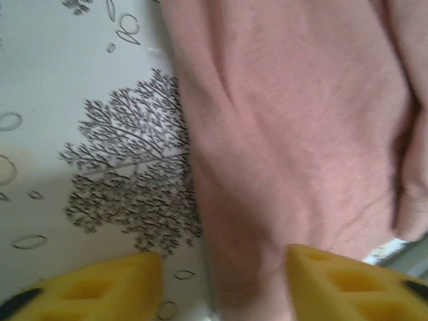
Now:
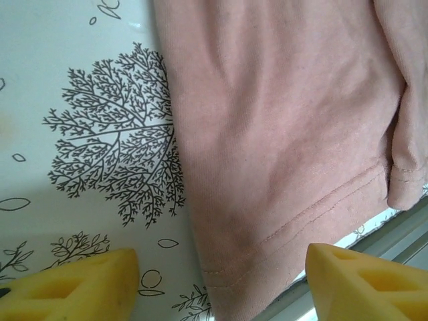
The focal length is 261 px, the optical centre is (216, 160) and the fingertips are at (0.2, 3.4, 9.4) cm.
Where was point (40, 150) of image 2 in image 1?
[56, 186]
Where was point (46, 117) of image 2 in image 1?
[63, 152]
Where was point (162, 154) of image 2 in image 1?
[180, 185]
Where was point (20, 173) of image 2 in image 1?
[36, 210]
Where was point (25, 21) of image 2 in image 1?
[41, 52]
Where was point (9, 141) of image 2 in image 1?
[25, 178]
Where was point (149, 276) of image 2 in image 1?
[166, 308]
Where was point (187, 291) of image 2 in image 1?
out of view
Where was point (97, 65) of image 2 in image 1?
[115, 95]
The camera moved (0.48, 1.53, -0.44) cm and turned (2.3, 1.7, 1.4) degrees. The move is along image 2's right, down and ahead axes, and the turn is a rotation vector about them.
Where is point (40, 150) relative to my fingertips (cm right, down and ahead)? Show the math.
In image 1: (56, 186)
Lens distortion: small
Corrected for the turn = (56, 186) rotated by (-2.3, -1.7, -1.4) degrees = (45, 201)
Disparity in y = 201 − 150 = 51 px
Pixels from centre = 201 − 160 = 41 px
Depth = (focal length × move down − pixels from centre × move ahead) ÷ disparity = (261 × 1.53 − 41 × (-0.44)) ÷ 51 = (399.33 − (-18.04)) ÷ 51 = 417.37 ÷ 51 = 8.2 cm
Right of the camera = (x − centre x) × depth ÷ focal length = (40 − 216) × 8.2 ÷ 261 = -5.5 cm
Down from the camera = (y − centre y) × depth ÷ focal length = (150 − 160) × 8.2 ÷ 261 = -0.3 cm
From the fingertips = (right, down, depth) − fingertips = (-5.5, -0.3, 8.2) − (0.2, 3.4, 9.4) = (-5.7, -3.7, -1.2) cm
Between the fingers? no
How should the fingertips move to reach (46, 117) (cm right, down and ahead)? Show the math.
In image 1: (63, 152)
Lens distortion: small
Corrected for the turn = (63, 152) rotated by (-2.3, -1.7, -1.4) degrees = (52, 166)
Disparity in y = 166 − 117 = 49 px
Pixels from centre = 166 − 160 = 6 px
Depth = (focal length × move down − pixels from centre × move ahead) ÷ disparity = (261 × 1.53 − 6 × (-0.44)) ÷ 49 = (399.33 − (-2.64)) ÷ 49 = 401.97 ÷ 49 = 8.2 cm
Right of the camera = (x − centre x) × depth ÷ focal length = (46 − 216) × 8.2 ÷ 261 = -5.3 cm
Down from the camera = (y − centre y) × depth ÷ focal length = (117 − 160) × 8.2 ÷ 261 = -1.4 cm
From the fingertips = (right, down, depth) − fingertips = (-5.3, -1.4, 8.2) − (0.2, 3.4, 9.4) = (-5.5, -4.8, -1.2) cm
Between the fingers? no
